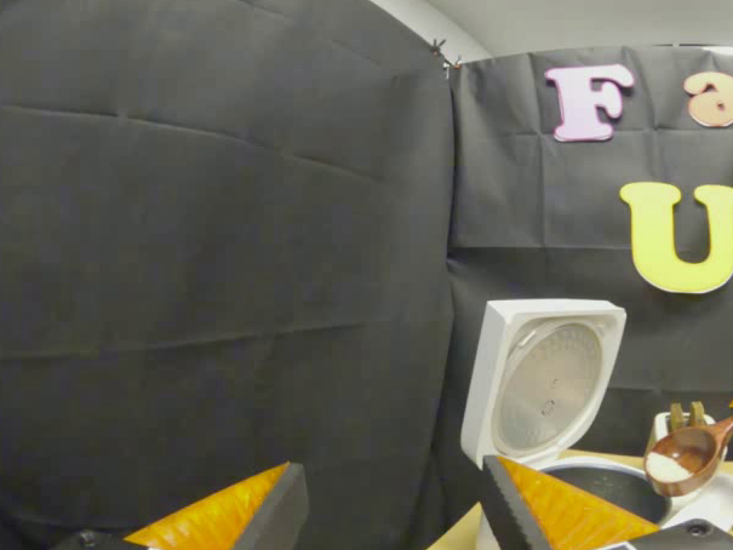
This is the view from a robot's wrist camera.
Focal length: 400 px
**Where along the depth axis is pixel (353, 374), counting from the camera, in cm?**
89 centimetres.

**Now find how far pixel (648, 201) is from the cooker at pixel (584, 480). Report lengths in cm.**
83 centimetres.

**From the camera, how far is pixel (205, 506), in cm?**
10 centimetres.

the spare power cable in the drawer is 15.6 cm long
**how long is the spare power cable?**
the spare power cable is 15.6 cm long.

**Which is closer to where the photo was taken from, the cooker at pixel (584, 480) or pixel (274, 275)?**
The cooker at pixel (584, 480).

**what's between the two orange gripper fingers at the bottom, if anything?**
nothing, the gripper looks empty.

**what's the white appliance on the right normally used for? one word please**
cooking

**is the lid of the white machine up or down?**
the lid is up, so it's open.

